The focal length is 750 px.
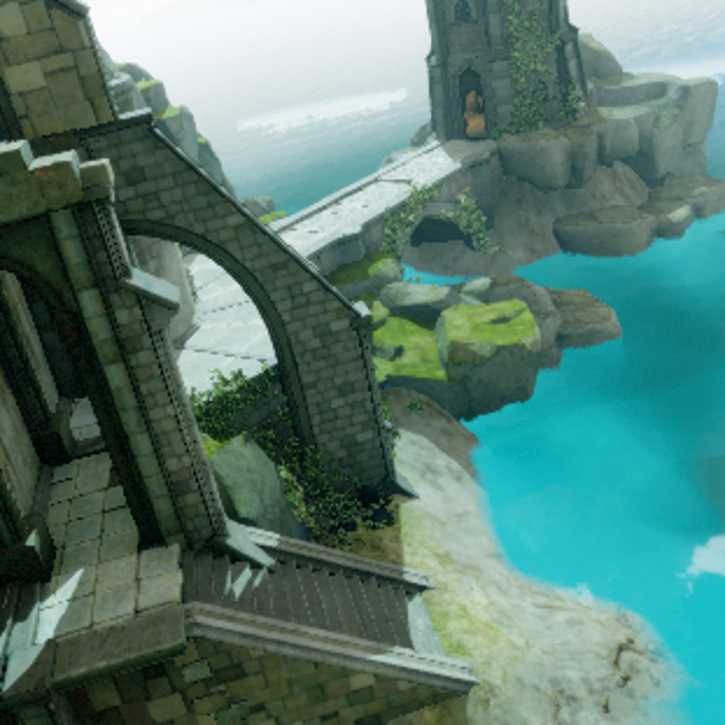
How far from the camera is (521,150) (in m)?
34.7

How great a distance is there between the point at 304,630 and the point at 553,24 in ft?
102

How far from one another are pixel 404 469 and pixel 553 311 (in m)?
10.1

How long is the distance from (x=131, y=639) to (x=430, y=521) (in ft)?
30.8

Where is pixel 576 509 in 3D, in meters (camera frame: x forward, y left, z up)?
(22.82, -5.98, -4.02)

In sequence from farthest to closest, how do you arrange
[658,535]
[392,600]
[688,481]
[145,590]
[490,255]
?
[490,255], [688,481], [658,535], [392,600], [145,590]

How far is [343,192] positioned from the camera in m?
33.4

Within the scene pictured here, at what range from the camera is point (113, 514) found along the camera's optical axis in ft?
52.6

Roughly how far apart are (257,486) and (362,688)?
5234 millimetres

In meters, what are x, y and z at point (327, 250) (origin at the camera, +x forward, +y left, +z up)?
(28.12, 1.43, 4.38)

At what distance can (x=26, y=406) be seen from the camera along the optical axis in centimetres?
1702

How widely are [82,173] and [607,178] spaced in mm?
30853

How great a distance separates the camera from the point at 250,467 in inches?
719

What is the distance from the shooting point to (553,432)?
26278 millimetres

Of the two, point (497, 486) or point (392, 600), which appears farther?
point (497, 486)

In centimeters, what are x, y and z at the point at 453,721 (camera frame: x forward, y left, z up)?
(1533, -160, -668)

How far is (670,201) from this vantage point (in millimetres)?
36497

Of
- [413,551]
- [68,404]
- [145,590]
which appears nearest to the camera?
[145,590]

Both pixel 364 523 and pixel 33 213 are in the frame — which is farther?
pixel 364 523

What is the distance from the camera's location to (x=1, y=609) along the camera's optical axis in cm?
1365

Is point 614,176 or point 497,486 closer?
point 497,486

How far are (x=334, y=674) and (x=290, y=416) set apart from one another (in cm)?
709

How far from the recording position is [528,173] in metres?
35.2
